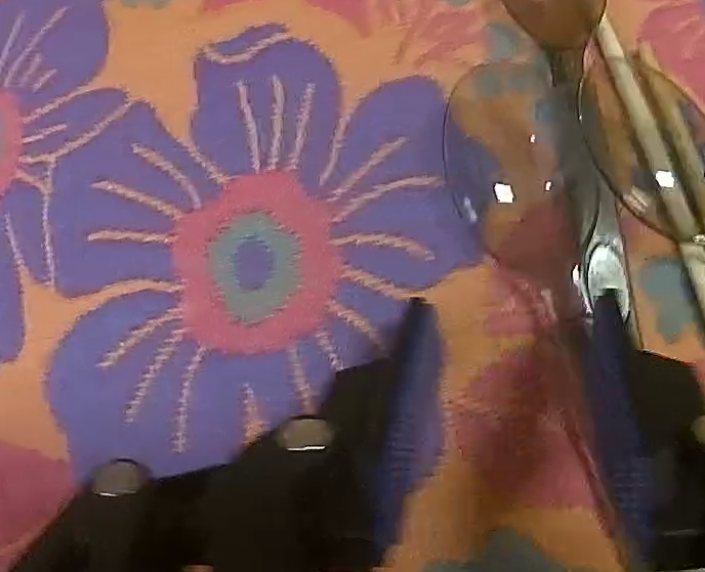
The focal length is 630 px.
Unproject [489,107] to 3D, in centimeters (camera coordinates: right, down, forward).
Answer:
(3.5, -4.6, 15.4)

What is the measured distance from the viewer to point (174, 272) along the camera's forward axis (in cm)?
14.5

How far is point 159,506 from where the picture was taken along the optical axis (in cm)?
8.1

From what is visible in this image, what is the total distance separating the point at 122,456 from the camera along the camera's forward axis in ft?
0.442

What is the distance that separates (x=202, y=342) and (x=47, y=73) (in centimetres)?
8.9

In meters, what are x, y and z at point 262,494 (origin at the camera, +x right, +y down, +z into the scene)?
(-0.013, 0.027, 0.078)

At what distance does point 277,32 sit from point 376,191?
2.13 inches

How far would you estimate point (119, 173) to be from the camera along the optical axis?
15.1cm

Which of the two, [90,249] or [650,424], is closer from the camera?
[650,424]

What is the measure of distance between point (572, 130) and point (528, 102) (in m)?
0.014

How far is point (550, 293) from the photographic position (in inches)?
5.59

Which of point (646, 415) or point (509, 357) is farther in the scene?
point (509, 357)

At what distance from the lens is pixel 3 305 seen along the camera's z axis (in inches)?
5.62

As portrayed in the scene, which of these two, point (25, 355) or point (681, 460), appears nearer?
point (681, 460)

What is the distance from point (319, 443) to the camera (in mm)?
88

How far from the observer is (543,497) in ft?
0.428

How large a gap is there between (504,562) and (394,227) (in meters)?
0.081

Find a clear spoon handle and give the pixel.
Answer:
(599, 270)
